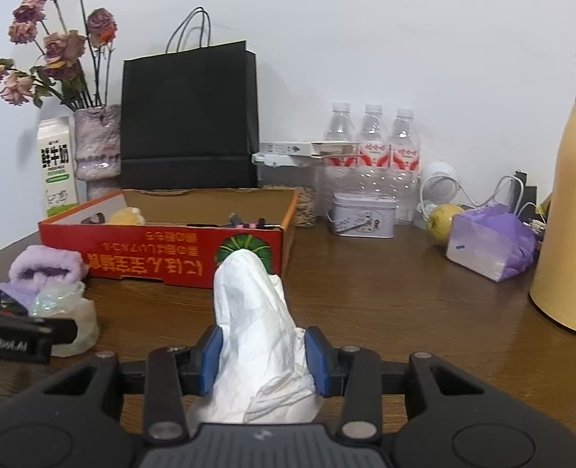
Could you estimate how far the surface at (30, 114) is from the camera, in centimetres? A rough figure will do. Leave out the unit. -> 66
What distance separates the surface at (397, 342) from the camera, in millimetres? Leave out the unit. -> 263
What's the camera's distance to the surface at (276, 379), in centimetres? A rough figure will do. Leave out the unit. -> 11
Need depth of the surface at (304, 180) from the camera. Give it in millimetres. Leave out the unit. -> 551
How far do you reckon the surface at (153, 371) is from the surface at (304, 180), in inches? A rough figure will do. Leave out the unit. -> 20
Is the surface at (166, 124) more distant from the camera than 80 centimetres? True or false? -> False.
